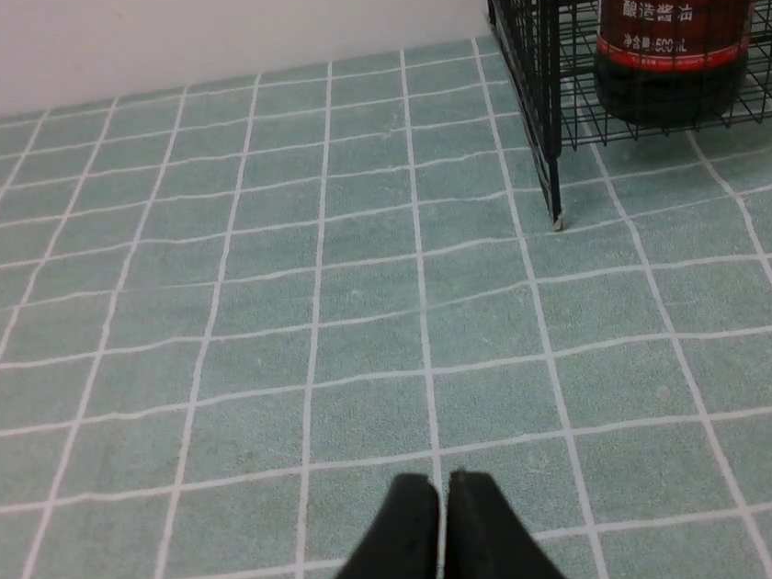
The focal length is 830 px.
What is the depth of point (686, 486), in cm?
26.6
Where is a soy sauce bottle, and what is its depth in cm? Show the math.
Location: (675, 28)
Edges: (596, 56), (747, 56)
Apparent size = 747 − 596 = 151 px
True size ≈ 6.5 cm
Distance from the camera = focal length × true size ÷ apparent size = 830 × 6.5 ÷ 151 = 35.7 cm
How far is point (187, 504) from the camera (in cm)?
28.5
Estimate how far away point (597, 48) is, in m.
0.387
